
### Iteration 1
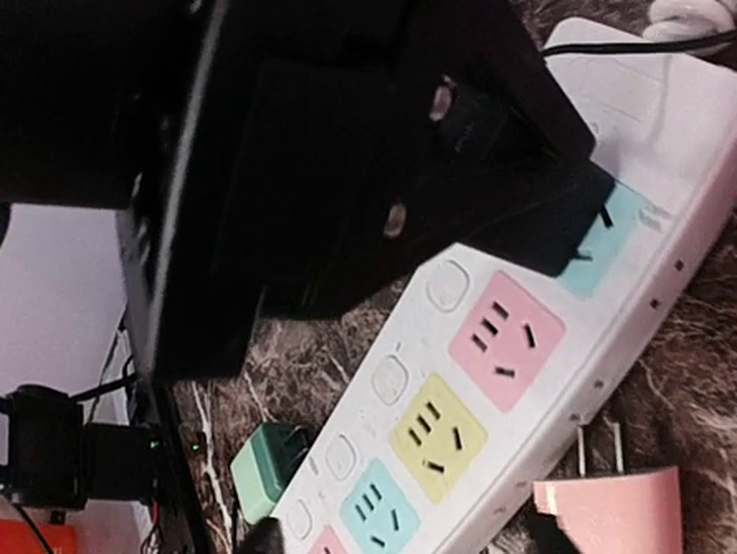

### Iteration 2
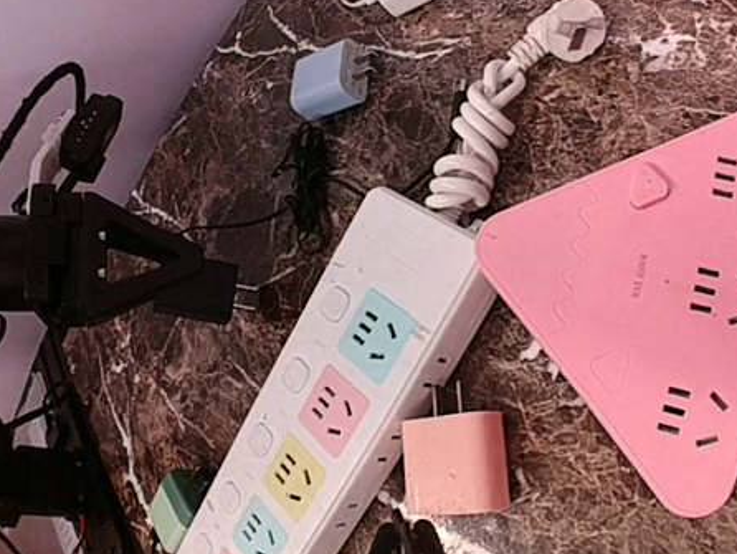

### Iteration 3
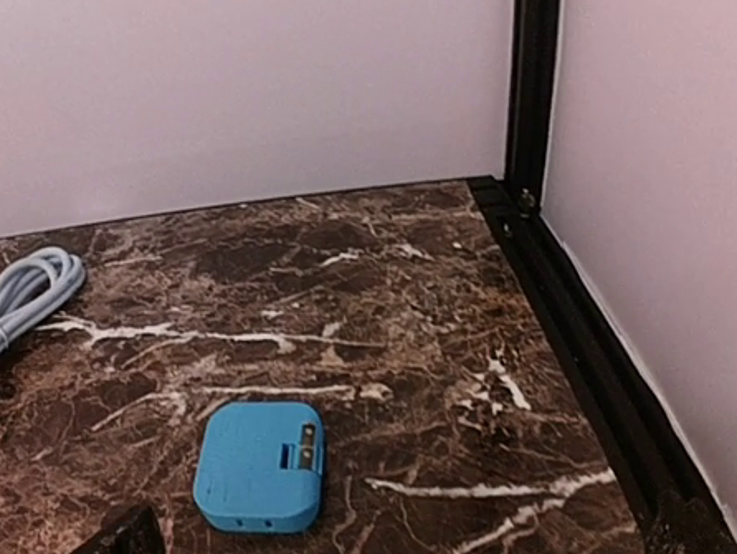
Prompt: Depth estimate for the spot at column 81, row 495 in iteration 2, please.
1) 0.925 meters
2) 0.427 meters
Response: 2)

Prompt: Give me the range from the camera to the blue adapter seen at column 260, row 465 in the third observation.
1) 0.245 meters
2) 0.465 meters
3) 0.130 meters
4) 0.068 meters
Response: 1)

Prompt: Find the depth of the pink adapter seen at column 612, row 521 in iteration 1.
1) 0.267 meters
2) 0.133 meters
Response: 2)

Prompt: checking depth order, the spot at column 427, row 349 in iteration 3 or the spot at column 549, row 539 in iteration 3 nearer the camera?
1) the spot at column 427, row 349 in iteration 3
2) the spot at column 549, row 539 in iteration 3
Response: 2)

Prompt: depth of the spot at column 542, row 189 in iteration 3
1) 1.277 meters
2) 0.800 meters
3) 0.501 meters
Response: 3)

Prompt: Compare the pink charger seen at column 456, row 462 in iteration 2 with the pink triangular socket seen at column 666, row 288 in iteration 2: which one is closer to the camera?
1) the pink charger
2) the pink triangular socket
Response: 2)

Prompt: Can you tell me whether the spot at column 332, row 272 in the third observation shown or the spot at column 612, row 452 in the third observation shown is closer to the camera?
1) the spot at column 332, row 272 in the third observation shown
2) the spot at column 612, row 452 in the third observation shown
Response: 2)

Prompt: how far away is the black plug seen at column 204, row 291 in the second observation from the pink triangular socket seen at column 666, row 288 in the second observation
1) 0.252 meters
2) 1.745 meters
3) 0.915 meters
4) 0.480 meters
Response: 1)

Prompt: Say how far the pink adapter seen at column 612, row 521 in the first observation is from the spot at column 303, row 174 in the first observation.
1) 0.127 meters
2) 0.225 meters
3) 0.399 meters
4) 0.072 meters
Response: 1)

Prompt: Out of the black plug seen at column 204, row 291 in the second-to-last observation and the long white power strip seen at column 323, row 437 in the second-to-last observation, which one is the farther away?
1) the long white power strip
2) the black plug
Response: 2)

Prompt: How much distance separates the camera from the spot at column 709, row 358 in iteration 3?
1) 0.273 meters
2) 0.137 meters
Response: 1)

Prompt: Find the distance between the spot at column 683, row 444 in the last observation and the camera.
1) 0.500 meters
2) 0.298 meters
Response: 2)

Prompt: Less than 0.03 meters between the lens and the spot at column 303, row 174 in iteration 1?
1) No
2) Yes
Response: 1)

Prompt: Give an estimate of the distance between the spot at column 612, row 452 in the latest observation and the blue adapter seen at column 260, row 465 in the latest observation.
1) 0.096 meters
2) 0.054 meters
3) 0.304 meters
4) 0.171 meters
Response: 4)

